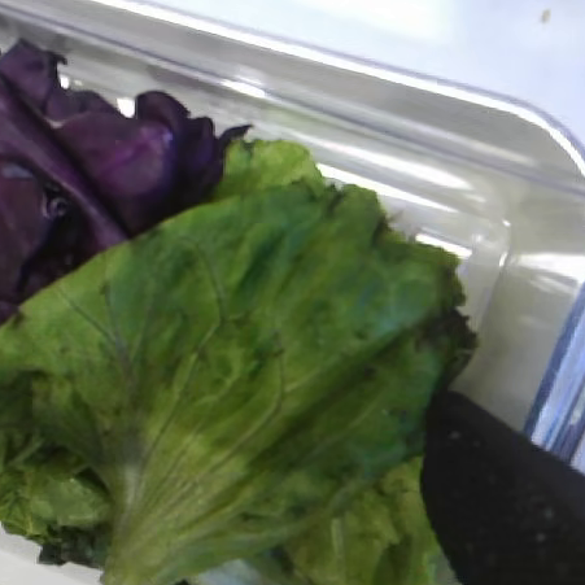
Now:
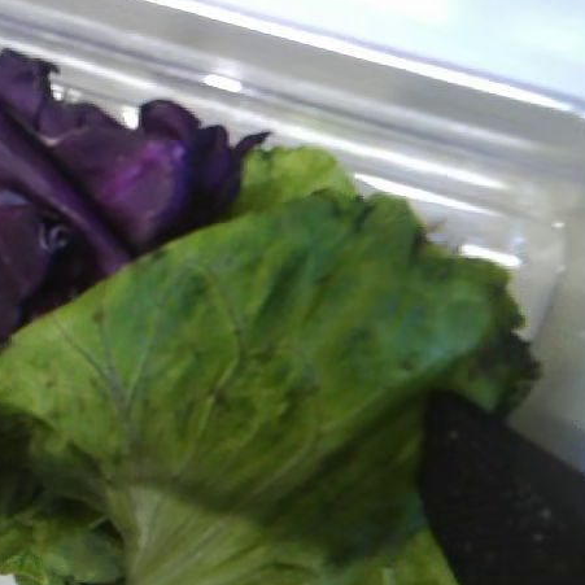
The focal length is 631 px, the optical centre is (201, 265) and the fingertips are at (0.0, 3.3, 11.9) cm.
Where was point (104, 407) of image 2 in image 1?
[110, 368]
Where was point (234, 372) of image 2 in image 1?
[214, 334]
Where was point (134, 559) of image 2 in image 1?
[121, 516]
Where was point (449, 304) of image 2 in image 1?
[401, 282]
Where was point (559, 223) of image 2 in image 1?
[505, 217]
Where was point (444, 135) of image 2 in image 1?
[406, 134]
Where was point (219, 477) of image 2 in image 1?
[198, 430]
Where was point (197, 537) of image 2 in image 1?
[177, 492]
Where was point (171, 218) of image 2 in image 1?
[160, 196]
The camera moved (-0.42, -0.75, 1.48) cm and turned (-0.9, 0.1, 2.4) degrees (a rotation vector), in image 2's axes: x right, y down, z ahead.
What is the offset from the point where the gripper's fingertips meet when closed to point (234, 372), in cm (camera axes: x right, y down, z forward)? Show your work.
Match in image 1: (214, 334)
Lens distortion: small
Corrected for the turn = (214, 334) rotated by (0.9, -0.1, -2.4) degrees = (216, 323)
Parallax in y = 323 - 372 = -49 px
Pixels from centre = 323 - 265 = 58 px
Depth = (focal length * move down - pixels from centre * move ahead) / parallax = (631 * (-0.75) - 58 * 1.48) / (-49) = (-473.25 - 85.84) / (-49) = -559.09 / (-49) = 11.4 cm
Right of the camera = (x - centre x) * depth / focal length = (234 - 201) * 11.4 / 631 = 0.6 cm
Down from the camera = (y - centre y) * depth / focal length = (372 - 265) * 11.4 / 631 = 1.9 cm
From the fingertips = (right, down, depth) - fingertips = (0.6, 1.9, 11.4) - (0.0, 3.3, 11.9) = (0.6, -1.4, -0.5) cm
If I closed now, would that point be between the fingertips? maybe
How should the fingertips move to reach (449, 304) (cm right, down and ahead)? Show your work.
Match in image 1: (401, 282)
Lens distortion: small
Corrected for the turn = (401, 282) rotated by (0.9, -0.1, -2.4) degrees = (400, 264)
Parallax in x = 400 - 449 = -49 px
Pixels from centre = 400 - 201 = 199 px
Depth = (focal length * move right - pixels from centre * move ahead) / parallax = (631 * (-0.42) - 199 * 1.48) / (-49) = (-265.02 - 294.52) / (-49) = -559.54 / (-49) = 11.4 cm
Right of the camera = (x - centre x) * depth / focal length = (449 - 201) * 11.4 / 631 = 4.5 cm
Down from the camera = (y - centre y) * depth / focal length = (304 - 265) * 11.4 / 631 = 0.7 cm
From the fingertips = (right, down, depth) - fingertips = (4.5, 0.7, 11.4) - (0.0, 3.3, 11.9) = (4.5, -2.6, -0.5) cm
If I closed now, would that point be between the fingertips? no
